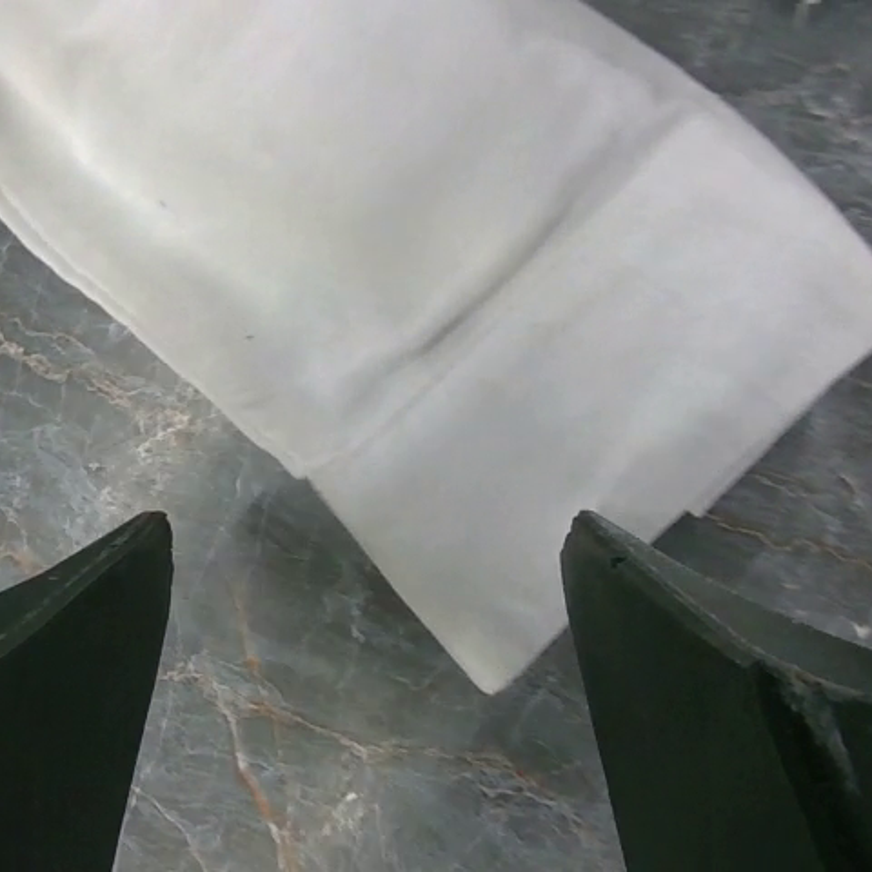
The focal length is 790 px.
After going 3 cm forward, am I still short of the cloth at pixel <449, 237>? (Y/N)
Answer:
Y
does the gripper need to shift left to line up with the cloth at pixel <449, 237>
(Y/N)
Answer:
N
